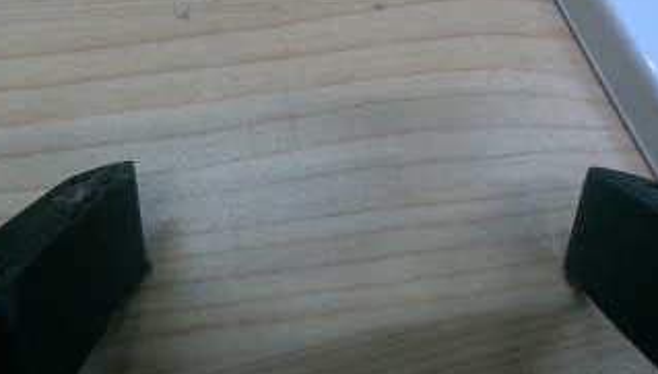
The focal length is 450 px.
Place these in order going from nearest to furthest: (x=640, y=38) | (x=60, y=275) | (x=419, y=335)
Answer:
(x=60, y=275)
(x=419, y=335)
(x=640, y=38)

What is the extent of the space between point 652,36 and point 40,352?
14.7 cm

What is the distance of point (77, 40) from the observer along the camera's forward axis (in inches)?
4.66

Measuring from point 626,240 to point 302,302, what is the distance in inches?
2.36

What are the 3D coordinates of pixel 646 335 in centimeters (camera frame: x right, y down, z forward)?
(5.1, 2.4, 7.4)

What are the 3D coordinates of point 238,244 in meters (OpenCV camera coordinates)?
(-0.020, 0.013, 0.099)

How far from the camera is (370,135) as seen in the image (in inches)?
4.32

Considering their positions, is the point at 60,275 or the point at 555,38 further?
the point at 555,38

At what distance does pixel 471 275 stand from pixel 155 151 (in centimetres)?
7.8

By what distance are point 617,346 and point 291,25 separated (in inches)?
4.21

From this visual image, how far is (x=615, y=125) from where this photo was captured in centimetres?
11.3

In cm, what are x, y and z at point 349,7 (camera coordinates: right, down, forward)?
(0.6, -5.1, 12.6)

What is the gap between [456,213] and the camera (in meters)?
0.103

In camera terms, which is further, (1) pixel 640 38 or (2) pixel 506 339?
(1) pixel 640 38

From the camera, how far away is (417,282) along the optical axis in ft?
0.317

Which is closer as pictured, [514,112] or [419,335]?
[419,335]

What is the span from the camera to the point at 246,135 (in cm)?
10.9

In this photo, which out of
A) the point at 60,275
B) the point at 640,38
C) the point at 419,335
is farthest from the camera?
the point at 640,38

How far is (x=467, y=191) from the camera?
105 millimetres

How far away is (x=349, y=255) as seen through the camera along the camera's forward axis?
9.8cm

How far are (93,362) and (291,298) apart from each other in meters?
0.041

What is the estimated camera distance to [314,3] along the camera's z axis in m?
0.126

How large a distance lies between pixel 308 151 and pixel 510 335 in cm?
5.9
